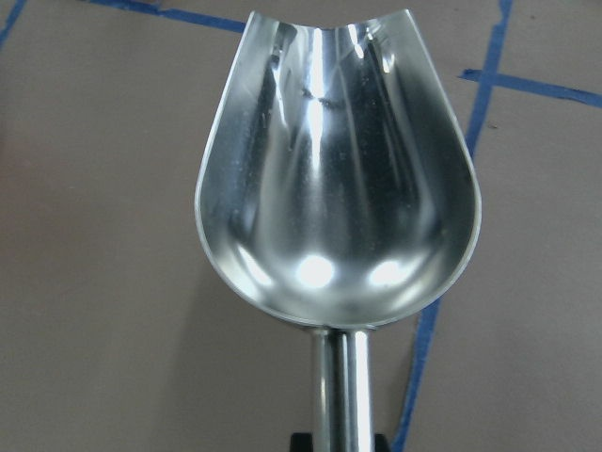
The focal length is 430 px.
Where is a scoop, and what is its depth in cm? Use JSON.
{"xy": [337, 201], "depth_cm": 16.2}
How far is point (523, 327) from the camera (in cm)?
27.2
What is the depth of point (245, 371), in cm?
28.6
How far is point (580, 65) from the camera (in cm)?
31.6
